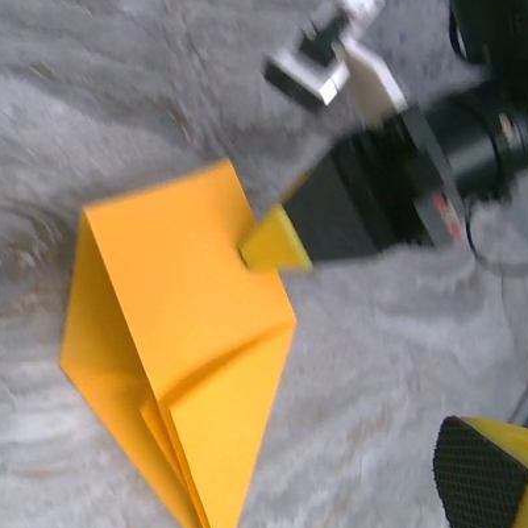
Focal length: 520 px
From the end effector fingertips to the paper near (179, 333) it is 0.160 meters.
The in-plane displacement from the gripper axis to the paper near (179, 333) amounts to 0.010 meters left and 0.073 meters down.
